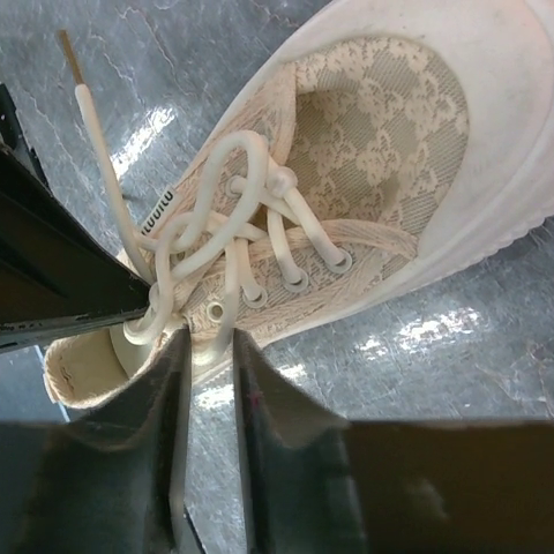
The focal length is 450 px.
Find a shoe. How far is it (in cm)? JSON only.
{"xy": [411, 133], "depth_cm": 12.7}
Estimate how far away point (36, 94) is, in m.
0.333
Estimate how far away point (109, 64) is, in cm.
27.1
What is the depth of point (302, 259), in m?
0.147
